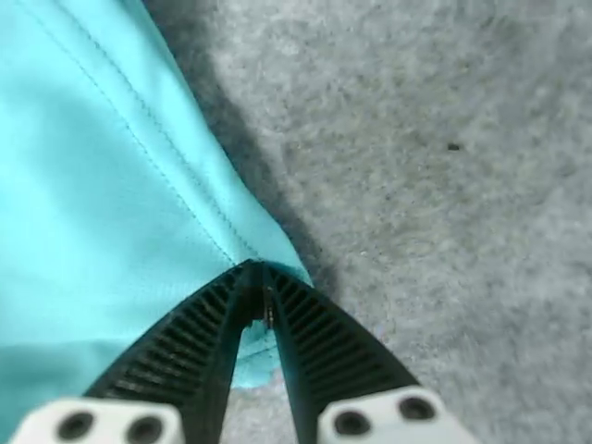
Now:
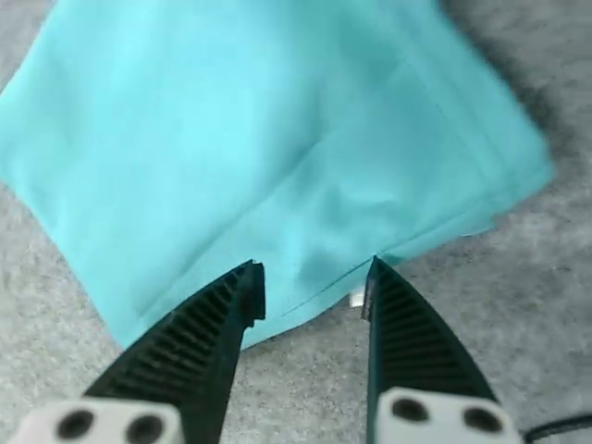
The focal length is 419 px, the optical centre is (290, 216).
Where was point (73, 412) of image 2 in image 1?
on the gripper
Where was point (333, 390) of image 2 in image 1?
out of view
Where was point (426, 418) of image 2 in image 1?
on the gripper
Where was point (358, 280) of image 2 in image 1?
hidden
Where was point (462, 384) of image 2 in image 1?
on the gripper
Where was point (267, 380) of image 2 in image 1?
out of view
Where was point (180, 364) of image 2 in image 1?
on the gripper
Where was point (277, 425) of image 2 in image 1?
out of view
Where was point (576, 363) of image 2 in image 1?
out of view
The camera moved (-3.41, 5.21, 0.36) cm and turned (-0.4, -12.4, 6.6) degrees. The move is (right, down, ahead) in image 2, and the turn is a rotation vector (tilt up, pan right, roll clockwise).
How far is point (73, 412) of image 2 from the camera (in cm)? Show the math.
Same point in image 1: it moves with the camera, so can't triangulate
Estimated depth ≈ 7.5 cm
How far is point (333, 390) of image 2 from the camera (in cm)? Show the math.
Same point in image 1: out of view, so can't triangulate
Estimated depth ≈ 19.0 cm
